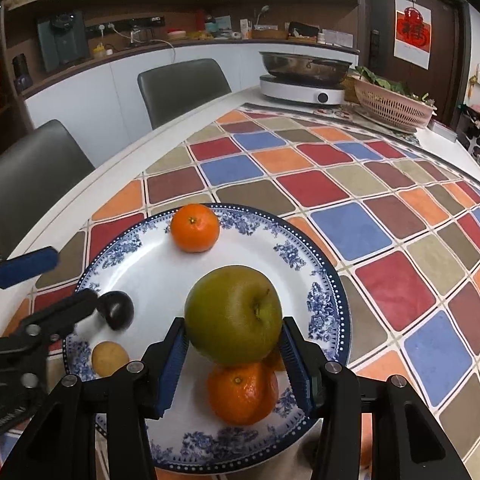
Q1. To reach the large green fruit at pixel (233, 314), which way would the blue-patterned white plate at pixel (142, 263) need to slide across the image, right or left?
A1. Right

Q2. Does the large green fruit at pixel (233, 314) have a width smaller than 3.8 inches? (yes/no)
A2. Yes

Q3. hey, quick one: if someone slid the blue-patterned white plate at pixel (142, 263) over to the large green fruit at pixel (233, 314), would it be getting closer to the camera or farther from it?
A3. Closer

